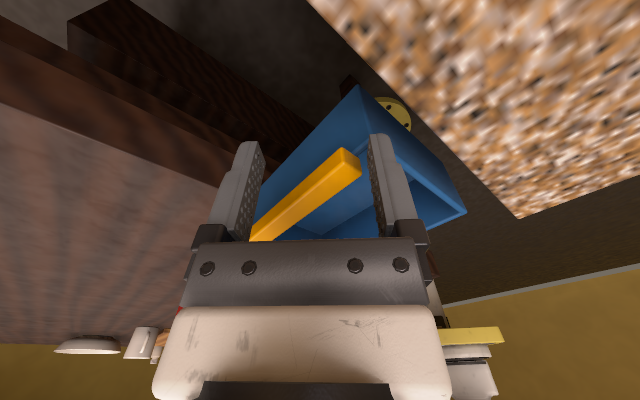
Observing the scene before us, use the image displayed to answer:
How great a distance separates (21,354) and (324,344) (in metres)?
5.281

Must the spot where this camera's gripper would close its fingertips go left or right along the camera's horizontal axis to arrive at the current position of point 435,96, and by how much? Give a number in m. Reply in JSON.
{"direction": "right", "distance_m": 0.061}

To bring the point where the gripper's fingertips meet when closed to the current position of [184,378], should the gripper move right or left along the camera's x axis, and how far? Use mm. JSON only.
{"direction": "left", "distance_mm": 28}

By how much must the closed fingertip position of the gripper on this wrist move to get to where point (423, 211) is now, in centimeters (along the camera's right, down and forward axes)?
(9.9, 3.9, 8.2)

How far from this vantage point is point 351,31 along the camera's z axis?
0.299 ft

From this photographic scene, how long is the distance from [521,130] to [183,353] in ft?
0.609

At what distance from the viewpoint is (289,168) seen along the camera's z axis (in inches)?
7.64

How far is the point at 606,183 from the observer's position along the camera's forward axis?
0.571ft

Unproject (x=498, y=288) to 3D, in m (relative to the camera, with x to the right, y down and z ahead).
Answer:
(3.056, 1.515, 3.902)

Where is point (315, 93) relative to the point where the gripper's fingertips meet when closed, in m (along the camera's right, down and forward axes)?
(-0.018, -0.478, 0.956)

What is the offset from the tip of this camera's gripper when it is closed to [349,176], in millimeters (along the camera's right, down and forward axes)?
(20, 15, -1)

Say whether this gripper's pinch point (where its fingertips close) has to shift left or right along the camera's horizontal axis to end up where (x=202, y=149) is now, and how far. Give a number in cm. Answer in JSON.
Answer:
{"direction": "left", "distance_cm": 12.7}

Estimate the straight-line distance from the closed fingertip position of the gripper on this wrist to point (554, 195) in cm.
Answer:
20.3

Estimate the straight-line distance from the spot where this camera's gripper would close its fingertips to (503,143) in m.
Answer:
0.117

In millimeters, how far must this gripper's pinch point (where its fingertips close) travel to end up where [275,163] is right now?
332

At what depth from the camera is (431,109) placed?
0.393 feet

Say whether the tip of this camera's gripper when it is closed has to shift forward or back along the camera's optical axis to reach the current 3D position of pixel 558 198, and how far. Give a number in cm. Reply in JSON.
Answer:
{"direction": "forward", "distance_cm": 6.1}

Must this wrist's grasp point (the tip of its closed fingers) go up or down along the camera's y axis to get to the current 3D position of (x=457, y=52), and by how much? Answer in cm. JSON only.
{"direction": "up", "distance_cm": 3.5}

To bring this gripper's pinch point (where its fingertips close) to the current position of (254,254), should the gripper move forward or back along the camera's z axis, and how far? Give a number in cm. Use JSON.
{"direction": "back", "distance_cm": 5.6}

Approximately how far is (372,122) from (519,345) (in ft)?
18.779
